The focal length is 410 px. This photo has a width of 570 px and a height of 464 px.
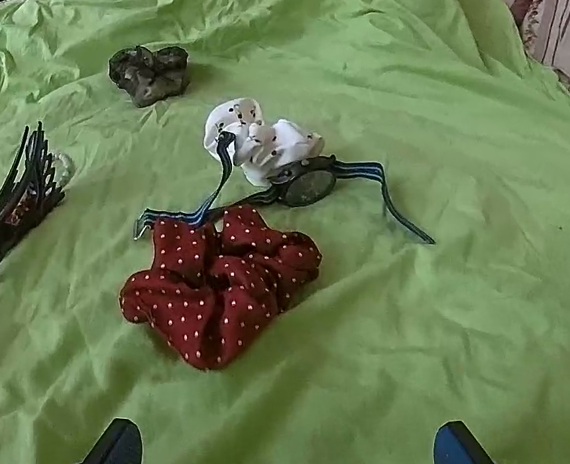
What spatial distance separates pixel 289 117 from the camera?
15.06 inches

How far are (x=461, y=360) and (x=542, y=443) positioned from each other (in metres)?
0.056

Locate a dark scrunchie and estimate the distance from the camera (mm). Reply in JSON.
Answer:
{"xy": [149, 72], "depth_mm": 422}

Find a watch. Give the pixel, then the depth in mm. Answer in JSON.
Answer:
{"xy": [311, 185], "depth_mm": 271}

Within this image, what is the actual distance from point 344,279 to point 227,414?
96 millimetres

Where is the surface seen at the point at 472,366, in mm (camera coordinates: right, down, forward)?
(88, 60, 169)

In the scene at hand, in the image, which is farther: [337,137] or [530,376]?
[337,137]

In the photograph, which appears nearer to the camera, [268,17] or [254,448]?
[254,448]

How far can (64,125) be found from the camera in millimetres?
407

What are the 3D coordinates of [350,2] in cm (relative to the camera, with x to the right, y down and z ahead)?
(8.8, -32.3, 49.9)

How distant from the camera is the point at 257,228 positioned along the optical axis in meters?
0.207

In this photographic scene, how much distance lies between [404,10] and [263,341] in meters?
0.466

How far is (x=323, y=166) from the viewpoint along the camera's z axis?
0.265m

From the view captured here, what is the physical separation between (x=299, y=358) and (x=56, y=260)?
0.171 m

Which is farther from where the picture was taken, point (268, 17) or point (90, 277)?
point (268, 17)

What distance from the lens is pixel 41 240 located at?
0.814 ft

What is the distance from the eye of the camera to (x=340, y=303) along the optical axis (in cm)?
20.1

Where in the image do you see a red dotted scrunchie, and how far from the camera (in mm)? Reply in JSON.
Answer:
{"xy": [215, 291], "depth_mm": 175}

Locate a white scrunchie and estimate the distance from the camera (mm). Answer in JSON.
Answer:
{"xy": [262, 139], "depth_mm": 257}

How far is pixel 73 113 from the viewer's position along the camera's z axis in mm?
432

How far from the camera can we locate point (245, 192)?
28.6 centimetres
